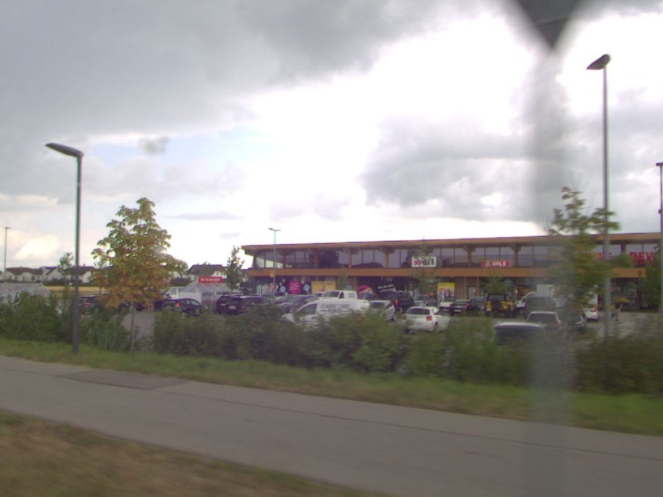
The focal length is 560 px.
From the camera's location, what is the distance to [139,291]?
16.8m

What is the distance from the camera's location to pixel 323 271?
74.6 meters

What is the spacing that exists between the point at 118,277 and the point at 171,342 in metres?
5.13

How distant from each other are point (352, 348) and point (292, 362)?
340 cm

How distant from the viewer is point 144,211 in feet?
59.6

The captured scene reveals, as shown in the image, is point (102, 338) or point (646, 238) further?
point (646, 238)

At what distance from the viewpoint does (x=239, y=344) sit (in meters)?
12.3

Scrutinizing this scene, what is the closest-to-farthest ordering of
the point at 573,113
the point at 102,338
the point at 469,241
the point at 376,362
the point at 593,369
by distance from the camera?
the point at 573,113 → the point at 593,369 → the point at 376,362 → the point at 102,338 → the point at 469,241

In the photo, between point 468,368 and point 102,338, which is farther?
point 102,338

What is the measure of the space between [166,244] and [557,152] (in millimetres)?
17686

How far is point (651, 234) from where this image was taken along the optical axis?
62.7m

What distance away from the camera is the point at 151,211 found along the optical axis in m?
18.3

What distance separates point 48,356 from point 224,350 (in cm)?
511

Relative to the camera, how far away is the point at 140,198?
18142 millimetres

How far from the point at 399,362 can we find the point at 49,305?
1143 cm

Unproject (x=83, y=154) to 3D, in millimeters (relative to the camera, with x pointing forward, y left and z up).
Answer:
(10874, 4985, 1818)

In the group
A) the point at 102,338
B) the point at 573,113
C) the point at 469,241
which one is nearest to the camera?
the point at 573,113

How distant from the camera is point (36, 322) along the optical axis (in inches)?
624

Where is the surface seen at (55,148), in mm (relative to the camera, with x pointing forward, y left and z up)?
(10430, 5331, 1853)

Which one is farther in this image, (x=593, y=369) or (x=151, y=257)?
(x=151, y=257)

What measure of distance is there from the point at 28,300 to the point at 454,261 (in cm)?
6352

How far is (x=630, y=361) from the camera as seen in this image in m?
9.27

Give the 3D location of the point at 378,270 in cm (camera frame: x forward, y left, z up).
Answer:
(7085, -583, -268)
